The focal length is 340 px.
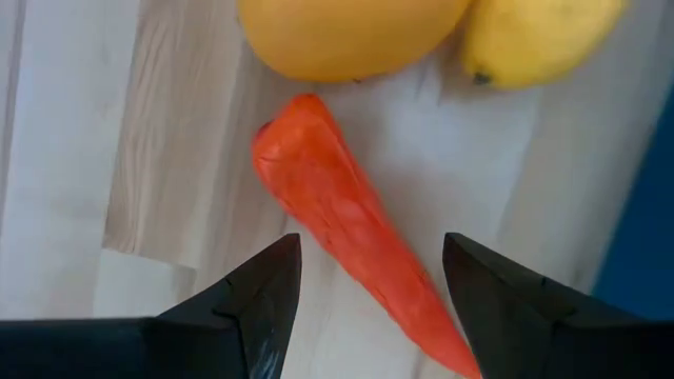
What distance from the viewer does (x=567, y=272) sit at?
0.163 m

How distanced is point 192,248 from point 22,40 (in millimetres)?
109

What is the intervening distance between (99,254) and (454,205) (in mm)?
163

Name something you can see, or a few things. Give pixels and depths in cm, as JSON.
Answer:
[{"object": "orange carrot", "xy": [348, 237], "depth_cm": 12.9}, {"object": "lemon", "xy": [537, 37], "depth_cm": 10.7}]

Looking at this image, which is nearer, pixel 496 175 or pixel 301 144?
pixel 301 144

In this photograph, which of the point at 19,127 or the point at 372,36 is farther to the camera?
the point at 19,127

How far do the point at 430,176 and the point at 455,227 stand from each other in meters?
0.027

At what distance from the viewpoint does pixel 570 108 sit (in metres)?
0.151

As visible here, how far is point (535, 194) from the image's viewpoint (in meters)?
0.156

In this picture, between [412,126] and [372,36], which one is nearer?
[372,36]

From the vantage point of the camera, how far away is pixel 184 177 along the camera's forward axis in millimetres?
149

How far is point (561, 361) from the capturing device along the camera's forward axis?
5.7 cm

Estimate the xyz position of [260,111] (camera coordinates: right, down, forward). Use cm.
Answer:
(-3.5, -3.5, 14.6)

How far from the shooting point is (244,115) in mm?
146

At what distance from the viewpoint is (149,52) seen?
0.141 metres

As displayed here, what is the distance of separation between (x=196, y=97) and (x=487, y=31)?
0.378ft

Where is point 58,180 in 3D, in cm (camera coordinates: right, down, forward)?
(-12.4, -0.6, 14.7)

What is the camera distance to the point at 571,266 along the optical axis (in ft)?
0.533
